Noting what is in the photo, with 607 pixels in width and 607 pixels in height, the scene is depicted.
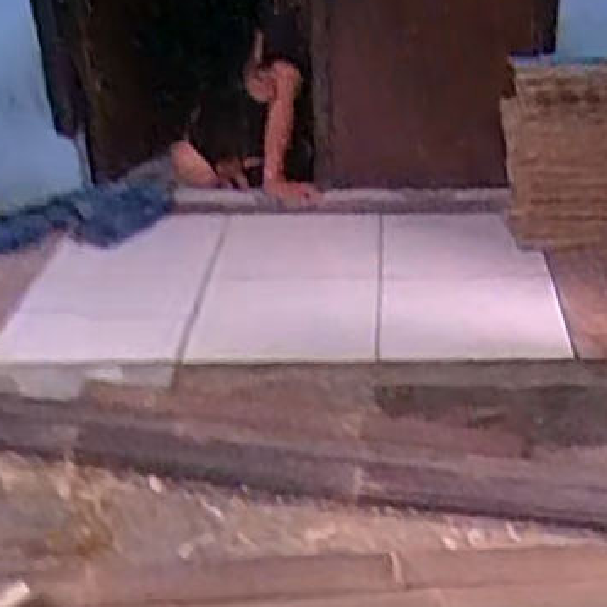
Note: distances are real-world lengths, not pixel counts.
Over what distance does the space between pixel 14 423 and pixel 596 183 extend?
133.5 centimetres

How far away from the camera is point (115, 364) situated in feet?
7.02

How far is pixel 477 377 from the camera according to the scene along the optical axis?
2122 millimetres

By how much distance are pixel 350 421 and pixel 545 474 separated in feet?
1.18

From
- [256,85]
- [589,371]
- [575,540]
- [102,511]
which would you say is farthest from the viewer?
[256,85]

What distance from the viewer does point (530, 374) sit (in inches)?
83.31

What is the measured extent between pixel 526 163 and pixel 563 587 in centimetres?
112.2

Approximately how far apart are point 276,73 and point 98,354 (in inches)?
34.48

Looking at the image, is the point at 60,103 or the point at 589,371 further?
the point at 60,103

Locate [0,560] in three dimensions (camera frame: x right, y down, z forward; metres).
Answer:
(-0.474, 0.406, 1.767)

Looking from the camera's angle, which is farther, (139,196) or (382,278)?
(139,196)

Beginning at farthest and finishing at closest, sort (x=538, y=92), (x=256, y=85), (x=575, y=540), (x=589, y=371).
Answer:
(x=256, y=85), (x=538, y=92), (x=589, y=371), (x=575, y=540)

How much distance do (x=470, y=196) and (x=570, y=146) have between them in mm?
480

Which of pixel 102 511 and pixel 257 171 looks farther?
pixel 257 171

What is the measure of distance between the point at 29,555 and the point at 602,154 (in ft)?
4.80

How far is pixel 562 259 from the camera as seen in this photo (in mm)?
2502

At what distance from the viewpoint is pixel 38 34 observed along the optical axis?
2.55 meters

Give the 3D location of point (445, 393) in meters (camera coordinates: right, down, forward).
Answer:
(0.269, 0.169, 2.065)

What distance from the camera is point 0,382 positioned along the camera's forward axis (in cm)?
210.4

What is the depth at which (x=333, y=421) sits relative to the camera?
194.5cm

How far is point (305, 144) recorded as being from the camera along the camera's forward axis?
9.429 feet

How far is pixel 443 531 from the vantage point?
5.757 ft

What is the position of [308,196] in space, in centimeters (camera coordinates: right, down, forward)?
(1.6, -26.8, 283.2)
